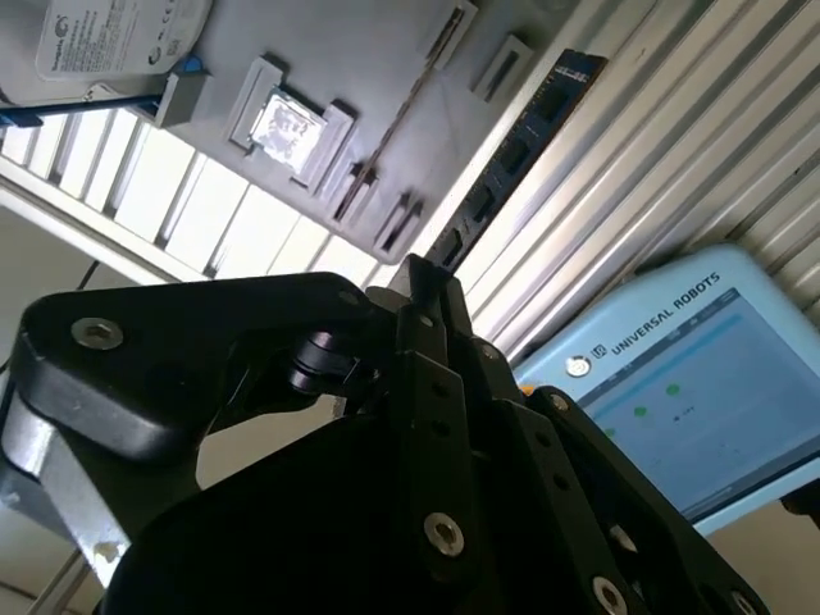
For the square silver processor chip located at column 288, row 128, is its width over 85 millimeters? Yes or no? No
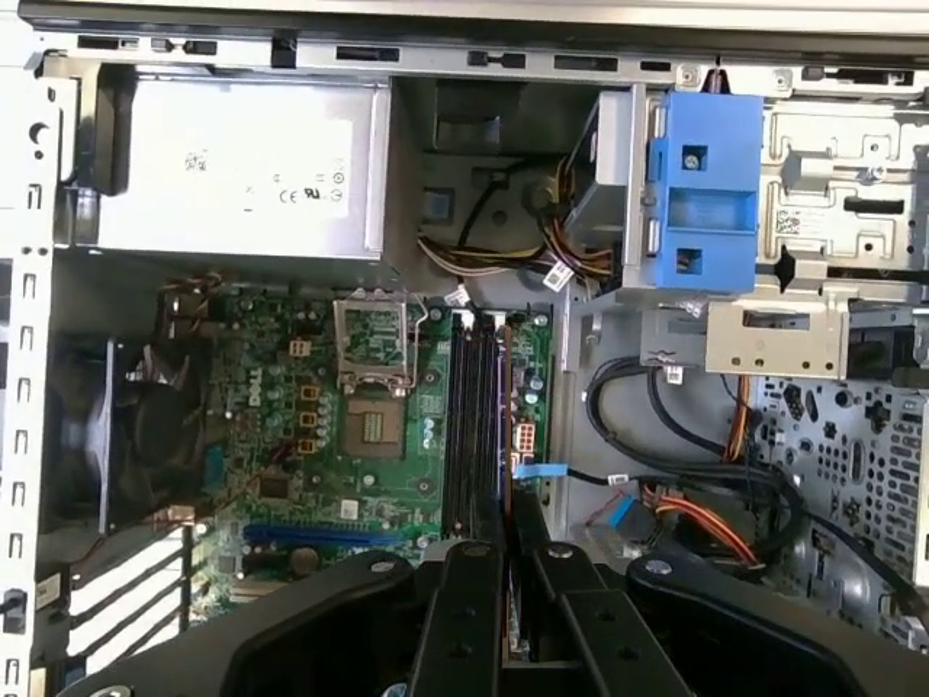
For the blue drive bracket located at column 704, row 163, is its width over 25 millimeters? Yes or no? Yes
